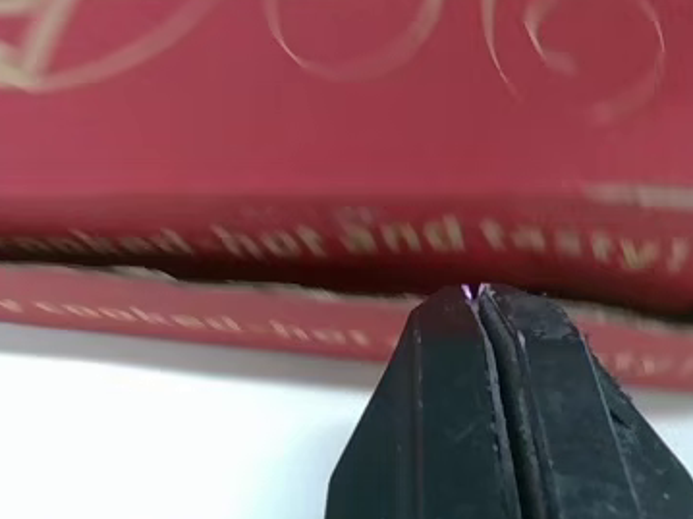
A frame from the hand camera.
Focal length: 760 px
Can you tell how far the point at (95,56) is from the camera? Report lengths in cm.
14.5cm.
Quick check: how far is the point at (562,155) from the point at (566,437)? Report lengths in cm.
5.5cm.
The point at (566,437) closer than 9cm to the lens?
Yes.
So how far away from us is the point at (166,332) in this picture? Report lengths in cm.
17.0cm.
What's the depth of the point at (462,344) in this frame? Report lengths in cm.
7.4cm.
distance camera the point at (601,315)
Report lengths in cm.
12.6cm.
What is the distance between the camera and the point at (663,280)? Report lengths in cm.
12.1cm.
